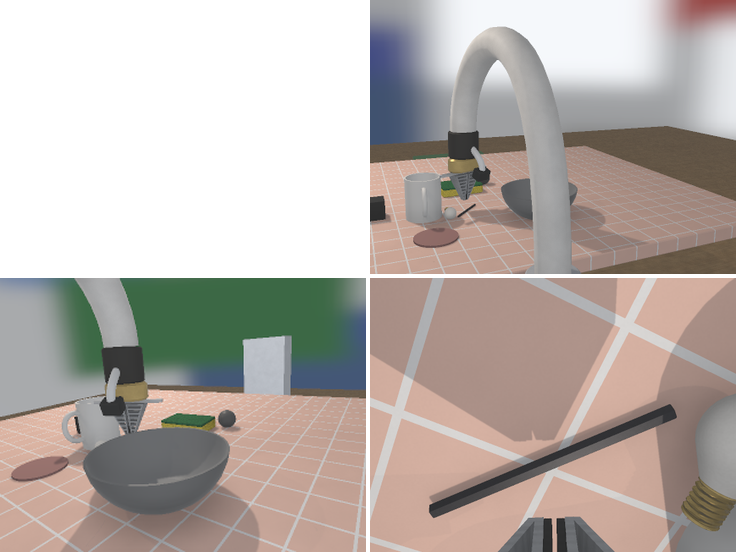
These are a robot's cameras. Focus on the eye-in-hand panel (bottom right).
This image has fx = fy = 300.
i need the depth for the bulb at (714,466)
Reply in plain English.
79 millimeters or so.
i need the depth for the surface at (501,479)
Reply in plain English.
96 millimeters or so.
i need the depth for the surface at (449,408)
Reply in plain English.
91 millimeters or so.
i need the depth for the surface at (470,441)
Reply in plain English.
95 millimeters or so.
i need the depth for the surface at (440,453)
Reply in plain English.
96 millimeters or so.
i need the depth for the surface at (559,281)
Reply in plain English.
79 millimeters or so.
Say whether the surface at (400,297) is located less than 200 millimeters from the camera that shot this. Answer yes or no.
Yes
